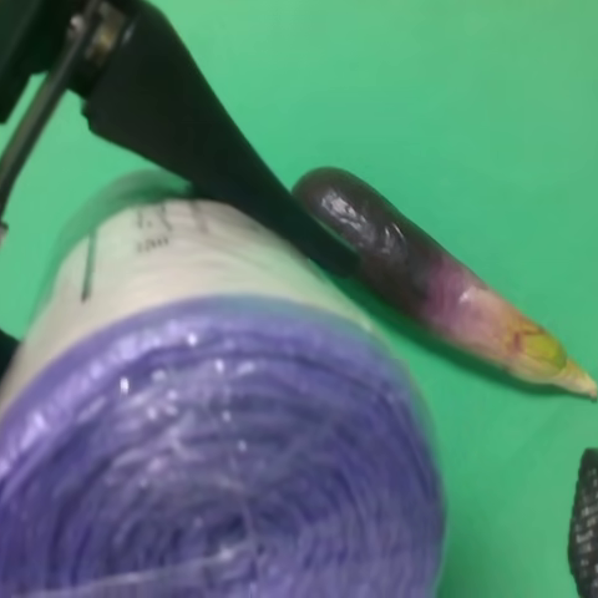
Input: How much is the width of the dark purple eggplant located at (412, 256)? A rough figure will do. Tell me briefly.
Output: About 3 cm.
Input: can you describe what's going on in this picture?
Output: a big roll of thin, shiny plastic with a paper label around it fills the lower left, and a long eggplant-like vegetable lies on the flat surface beside it. a black gripper finger reaches in from the upper left between the two. part of something dark and textured also shows at the right edge.
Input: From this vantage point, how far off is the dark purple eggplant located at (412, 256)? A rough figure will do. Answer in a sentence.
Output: That's 36 cm.
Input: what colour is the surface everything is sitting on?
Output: bright green
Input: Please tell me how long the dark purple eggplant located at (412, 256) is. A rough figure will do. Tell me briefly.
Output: 16 cm, roughly.
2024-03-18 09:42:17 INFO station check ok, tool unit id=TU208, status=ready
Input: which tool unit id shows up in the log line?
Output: the tool unit id is TU208.
